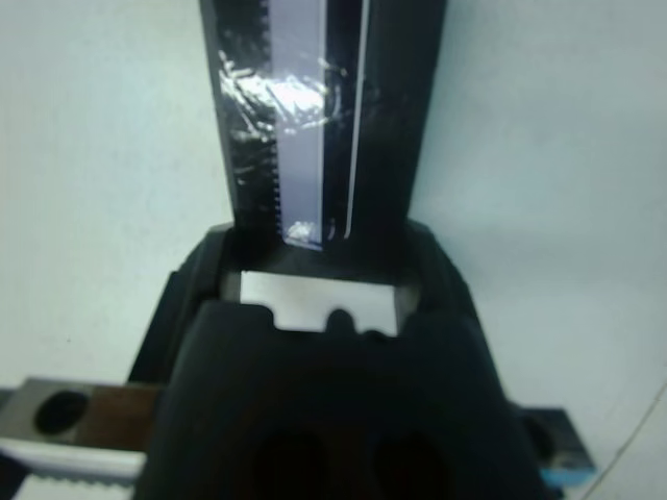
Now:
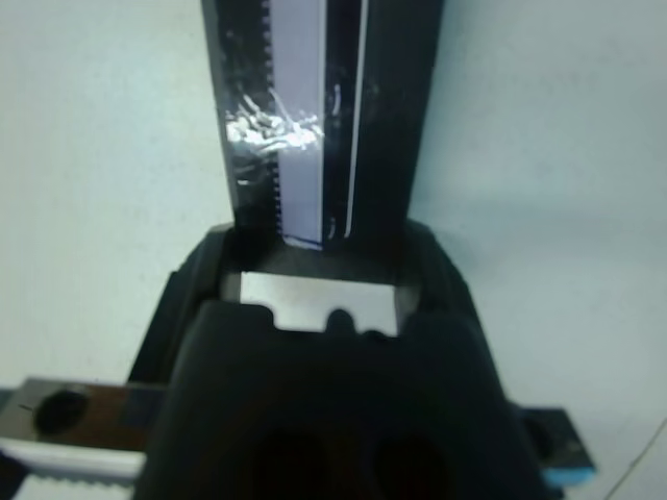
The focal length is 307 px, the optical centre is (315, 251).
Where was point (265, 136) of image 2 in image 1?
moved
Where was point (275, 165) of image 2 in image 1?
moved
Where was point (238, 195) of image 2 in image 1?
on the gripper
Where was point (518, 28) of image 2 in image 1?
out of view
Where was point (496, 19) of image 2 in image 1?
out of view
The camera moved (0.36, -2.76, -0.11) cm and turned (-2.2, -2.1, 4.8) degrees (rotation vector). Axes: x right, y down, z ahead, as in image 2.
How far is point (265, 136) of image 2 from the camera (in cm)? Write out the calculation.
In image 1: it moved, so can't triangulate
Estimated depth: about 8.9 cm
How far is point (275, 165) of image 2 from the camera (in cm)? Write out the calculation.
In image 1: it moved, so can't triangulate
Estimated depth: about 9.2 cm
